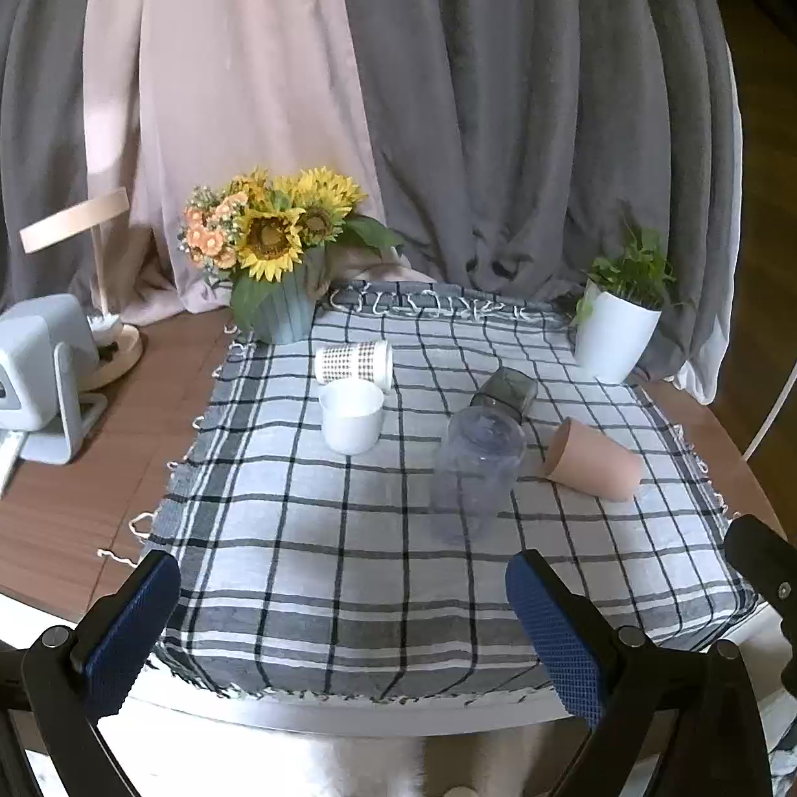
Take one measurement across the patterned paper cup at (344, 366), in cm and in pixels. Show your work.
True size ≈ 10.0 cm
Opposite edges: (313, 366), (391, 366)
Size in the image = 391 − 313 = 78 px
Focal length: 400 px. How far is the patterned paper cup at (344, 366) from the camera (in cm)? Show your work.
Depth = focal length × true size ÷ size in the image = 400 × 10.0 ÷ 78 = 51.3 cm
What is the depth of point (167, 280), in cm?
71.7
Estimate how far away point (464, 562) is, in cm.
34.4
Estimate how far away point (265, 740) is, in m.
0.768
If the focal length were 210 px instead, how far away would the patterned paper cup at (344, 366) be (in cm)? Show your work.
Depth = focal length × true size ÷ size in the image = 210 × 10.0 ÷ 78 = 26.9 cm
